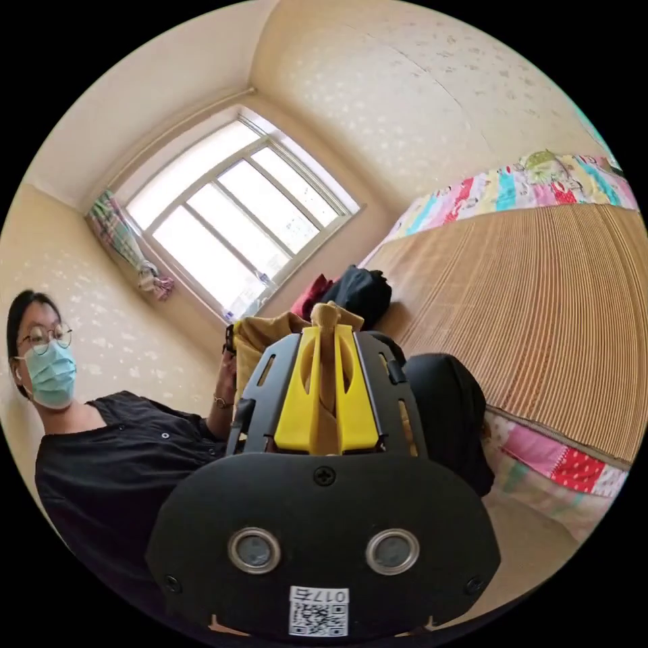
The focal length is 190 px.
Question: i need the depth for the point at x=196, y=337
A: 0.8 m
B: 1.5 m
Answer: B

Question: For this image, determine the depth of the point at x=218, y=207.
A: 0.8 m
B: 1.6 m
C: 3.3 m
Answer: B

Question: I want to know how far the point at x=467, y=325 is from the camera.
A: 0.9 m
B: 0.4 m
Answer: B

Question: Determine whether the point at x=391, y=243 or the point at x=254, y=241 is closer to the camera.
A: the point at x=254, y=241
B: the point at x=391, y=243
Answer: B

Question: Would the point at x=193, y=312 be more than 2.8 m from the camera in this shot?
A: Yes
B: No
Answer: B

